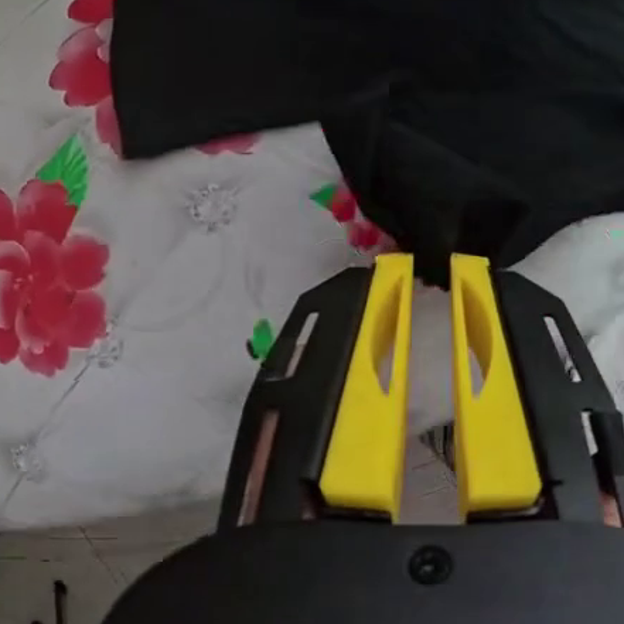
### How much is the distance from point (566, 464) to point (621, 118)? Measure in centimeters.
44.6

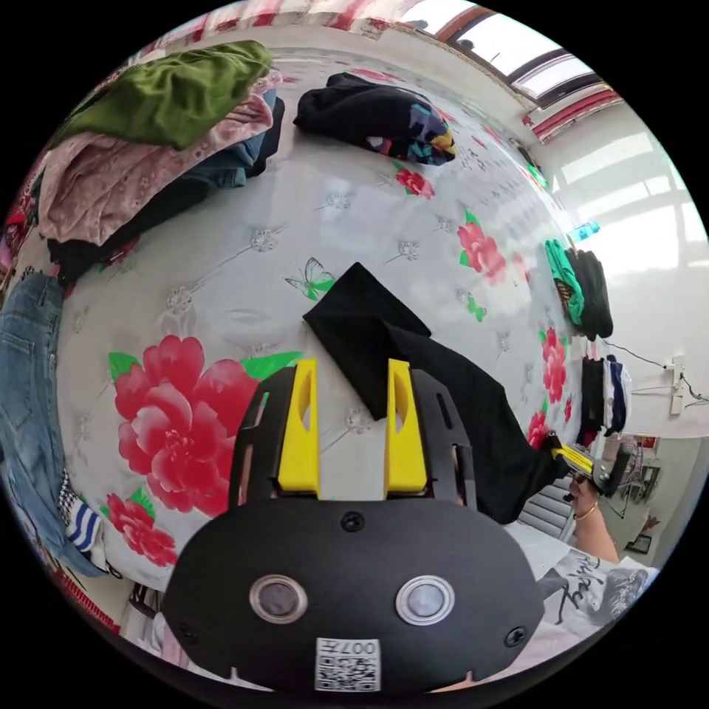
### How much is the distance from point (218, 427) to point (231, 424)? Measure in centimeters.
1.5

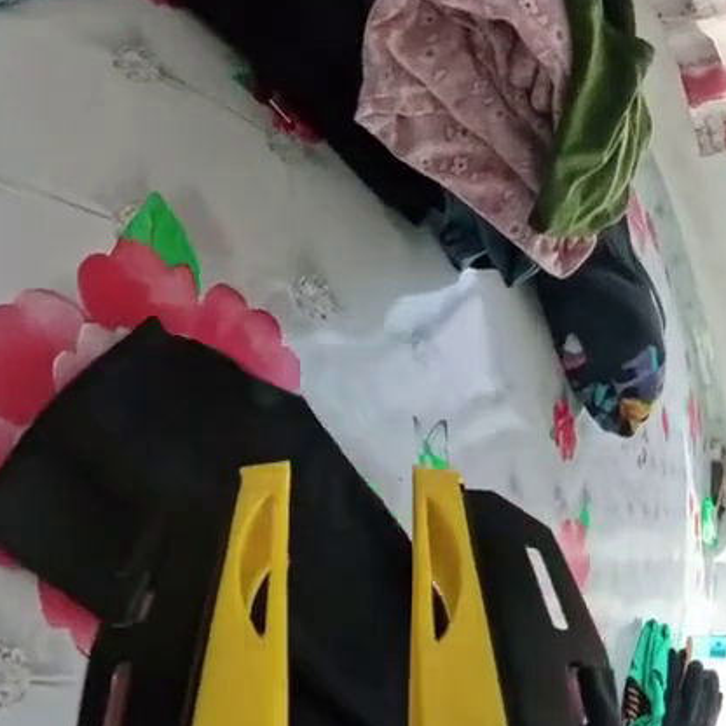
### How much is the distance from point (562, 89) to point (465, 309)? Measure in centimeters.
23.2

